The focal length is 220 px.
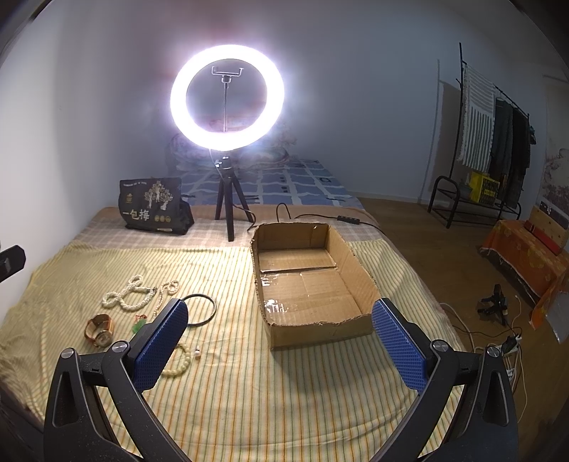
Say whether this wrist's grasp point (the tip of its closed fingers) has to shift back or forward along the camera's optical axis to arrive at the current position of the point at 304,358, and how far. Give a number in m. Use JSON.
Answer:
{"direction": "forward", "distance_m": 0.136}

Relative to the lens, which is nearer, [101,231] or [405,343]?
[405,343]

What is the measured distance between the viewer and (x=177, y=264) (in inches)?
16.67

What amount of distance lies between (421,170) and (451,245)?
0.911m

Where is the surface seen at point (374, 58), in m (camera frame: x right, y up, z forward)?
(0.784, 1.476, 1.246)

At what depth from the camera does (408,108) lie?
57.47 inches

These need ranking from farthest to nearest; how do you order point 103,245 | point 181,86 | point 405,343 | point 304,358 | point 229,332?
point 103,245 → point 181,86 → point 229,332 → point 304,358 → point 405,343

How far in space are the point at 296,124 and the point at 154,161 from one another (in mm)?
1107

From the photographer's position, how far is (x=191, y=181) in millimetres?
1017

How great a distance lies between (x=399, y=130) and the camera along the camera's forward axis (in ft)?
5.176

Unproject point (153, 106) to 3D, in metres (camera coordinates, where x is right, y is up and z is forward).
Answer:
(-0.688, 0.702, 0.890)

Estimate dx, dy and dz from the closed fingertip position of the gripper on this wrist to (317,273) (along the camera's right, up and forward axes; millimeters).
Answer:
(71, -36, 291)

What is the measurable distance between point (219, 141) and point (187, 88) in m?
0.159

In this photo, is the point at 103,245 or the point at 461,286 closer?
the point at 103,245

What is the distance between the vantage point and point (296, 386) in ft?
0.744

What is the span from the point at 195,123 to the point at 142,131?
69.3 cm

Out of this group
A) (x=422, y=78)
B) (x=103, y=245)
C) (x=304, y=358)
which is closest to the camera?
(x=304, y=358)

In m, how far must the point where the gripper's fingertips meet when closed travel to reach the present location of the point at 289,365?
0.184

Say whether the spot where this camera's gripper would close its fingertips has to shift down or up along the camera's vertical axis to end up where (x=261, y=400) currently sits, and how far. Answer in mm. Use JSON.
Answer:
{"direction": "down", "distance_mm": 161}

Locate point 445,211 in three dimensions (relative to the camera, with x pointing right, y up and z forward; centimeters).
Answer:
(163.7, 23.8, 170.4)

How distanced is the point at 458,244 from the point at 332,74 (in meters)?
1.626

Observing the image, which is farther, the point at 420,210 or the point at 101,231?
the point at 420,210

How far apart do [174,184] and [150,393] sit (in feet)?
1.537

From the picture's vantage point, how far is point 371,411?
186 millimetres

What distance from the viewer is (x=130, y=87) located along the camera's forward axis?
638 mm

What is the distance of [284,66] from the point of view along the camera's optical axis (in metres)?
1.331

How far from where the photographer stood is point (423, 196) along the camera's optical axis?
74.01 inches
